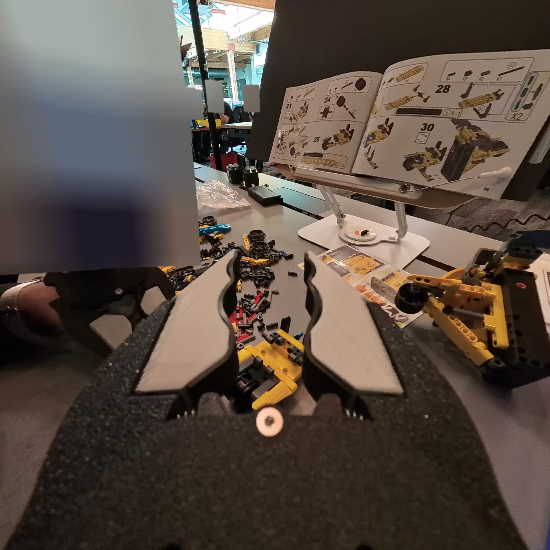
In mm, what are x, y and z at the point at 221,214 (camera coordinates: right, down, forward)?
(-145, -162, 623)

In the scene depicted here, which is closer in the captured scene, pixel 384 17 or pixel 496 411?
pixel 496 411

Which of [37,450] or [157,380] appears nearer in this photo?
[157,380]

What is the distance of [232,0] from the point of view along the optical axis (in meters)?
4.774

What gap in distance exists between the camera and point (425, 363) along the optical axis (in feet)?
0.228

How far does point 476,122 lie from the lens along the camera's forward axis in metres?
0.242

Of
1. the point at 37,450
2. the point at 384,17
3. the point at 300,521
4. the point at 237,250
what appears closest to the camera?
the point at 300,521

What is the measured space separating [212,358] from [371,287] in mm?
327

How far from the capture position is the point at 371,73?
0.309 metres

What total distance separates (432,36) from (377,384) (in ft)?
1.273

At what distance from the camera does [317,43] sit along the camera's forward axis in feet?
1.197

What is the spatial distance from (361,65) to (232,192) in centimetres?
45.9

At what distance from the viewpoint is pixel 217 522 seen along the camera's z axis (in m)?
0.039

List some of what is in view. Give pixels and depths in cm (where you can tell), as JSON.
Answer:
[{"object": "clear plastic bag", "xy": [217, 194]}, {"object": "sticker sheet", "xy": [366, 277], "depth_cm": 37.1}, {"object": "white book stand", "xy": [363, 237], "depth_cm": 45.6}, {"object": "open instruction booklet", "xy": [417, 118], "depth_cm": 26.9}]

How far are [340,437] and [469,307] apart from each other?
28.5 cm

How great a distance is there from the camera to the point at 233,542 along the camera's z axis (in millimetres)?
37

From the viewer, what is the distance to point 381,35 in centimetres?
29.7

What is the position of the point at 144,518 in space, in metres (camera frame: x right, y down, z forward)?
(-0.022, 0.041, 0.039)
